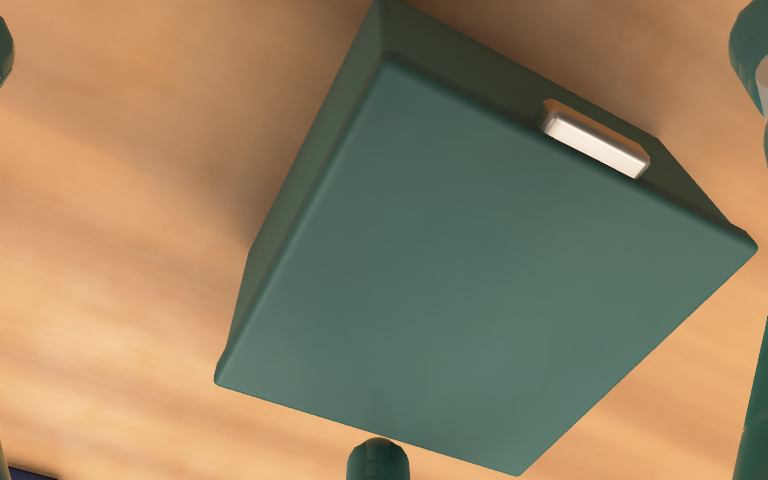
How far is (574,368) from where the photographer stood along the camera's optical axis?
154mm

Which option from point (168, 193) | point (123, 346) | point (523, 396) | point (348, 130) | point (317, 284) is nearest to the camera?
point (348, 130)

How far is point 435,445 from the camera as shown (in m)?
0.170

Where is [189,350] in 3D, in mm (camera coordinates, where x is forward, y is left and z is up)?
(221, 68, -39)

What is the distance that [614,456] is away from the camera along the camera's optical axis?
0.869 feet

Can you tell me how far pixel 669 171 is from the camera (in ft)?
0.497

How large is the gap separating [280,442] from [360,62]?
0.171m

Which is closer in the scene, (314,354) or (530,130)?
(530,130)

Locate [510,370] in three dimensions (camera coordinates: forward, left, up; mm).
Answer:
(153, -31, -32)

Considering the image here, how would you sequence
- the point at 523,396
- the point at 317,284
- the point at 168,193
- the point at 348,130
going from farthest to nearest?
the point at 168,193 → the point at 523,396 → the point at 317,284 → the point at 348,130

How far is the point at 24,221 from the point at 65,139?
3.3 cm

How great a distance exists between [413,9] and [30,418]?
0.207m

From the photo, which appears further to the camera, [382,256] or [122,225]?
[122,225]

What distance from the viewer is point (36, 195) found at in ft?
0.599

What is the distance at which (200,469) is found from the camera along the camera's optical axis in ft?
0.856

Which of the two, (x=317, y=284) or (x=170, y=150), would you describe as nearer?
(x=317, y=284)

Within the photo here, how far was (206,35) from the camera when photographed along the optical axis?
15.8cm

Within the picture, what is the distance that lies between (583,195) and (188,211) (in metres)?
0.116

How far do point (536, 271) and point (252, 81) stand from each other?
0.088 meters

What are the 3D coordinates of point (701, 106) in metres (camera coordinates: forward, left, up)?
(0.173, -0.087, 0.037)

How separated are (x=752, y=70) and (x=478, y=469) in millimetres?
208

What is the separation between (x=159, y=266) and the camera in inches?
7.84

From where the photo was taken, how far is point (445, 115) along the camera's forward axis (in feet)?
0.373
